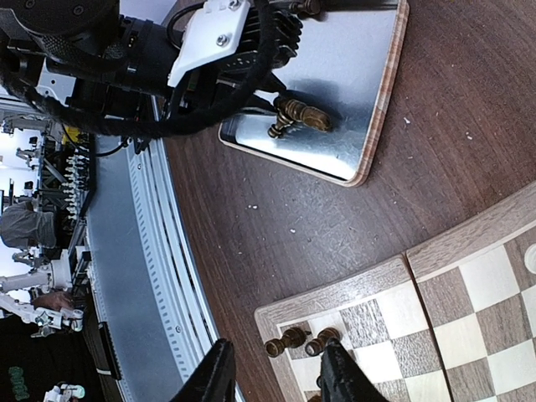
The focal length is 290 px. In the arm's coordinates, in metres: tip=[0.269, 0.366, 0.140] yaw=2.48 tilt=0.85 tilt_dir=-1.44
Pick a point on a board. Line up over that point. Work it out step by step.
Board: pixel (373, 306)
Going straight down, the gripper lands at: (375, 297)
Offset right in the picture ≈ -0.001 m
Offset up in the picture ≈ -0.006 m
Picture right, in the arm's axes = (cos(yaw), sin(yaw)) = (cos(2.48), sin(2.48)) = (-0.789, 0.614)
Picture up, in the arm's axes = (-sin(yaw), cos(yaw)) = (-0.614, -0.789)
Move = offset right * picture right + offset up * picture up = -0.001 * (-0.789, 0.614) + (-0.006) * (-0.614, -0.789) = (0.004, 0.004) m
Goal = tip + move = (0.269, 0.366) + (0.004, 0.004) = (0.273, 0.370) m
Distance to move = sqrt(0.004^2 + 0.004^2) = 0.006 m
Lined up before the move (within 0.02 m)? 0.006 < 0.02, so yes
